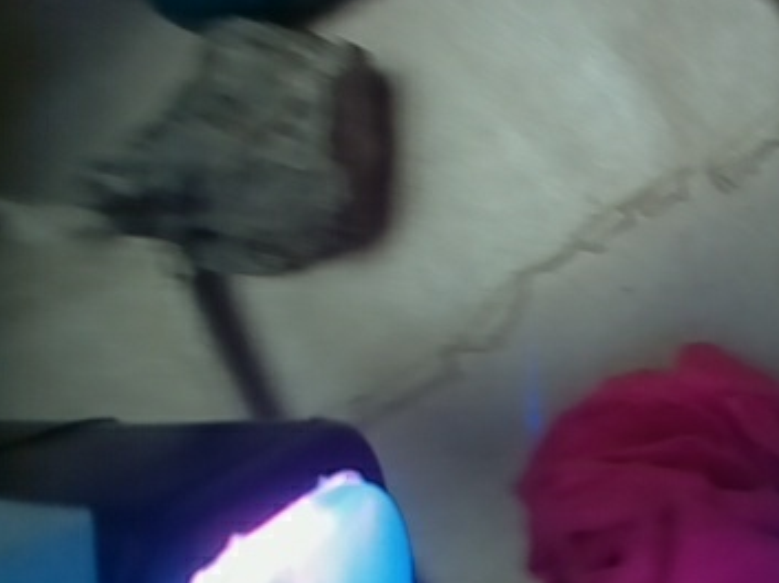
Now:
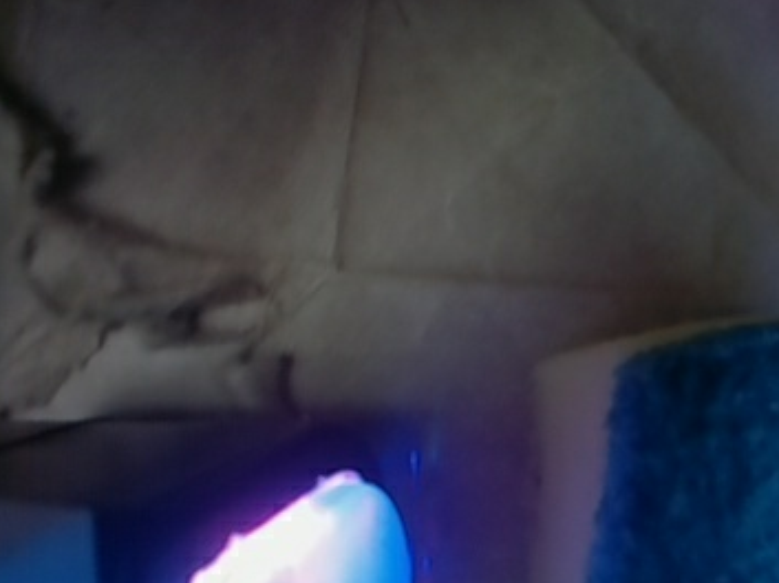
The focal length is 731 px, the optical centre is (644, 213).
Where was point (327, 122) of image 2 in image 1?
out of view
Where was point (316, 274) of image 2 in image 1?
out of view
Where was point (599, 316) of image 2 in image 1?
out of view
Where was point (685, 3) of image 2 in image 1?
out of view
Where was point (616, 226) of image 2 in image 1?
out of view
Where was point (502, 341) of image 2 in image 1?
out of view
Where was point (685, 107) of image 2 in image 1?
out of view
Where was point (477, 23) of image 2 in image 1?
out of view
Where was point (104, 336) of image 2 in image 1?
out of view
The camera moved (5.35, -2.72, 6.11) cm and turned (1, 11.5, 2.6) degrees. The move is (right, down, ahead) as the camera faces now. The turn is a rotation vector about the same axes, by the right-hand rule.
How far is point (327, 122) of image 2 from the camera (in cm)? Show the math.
In image 1: out of view, so can't triangulate
Depth by eye: about 7.1 cm
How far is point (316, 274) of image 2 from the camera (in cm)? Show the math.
In image 1: out of view, so can't triangulate
Depth by eye: about 7.0 cm
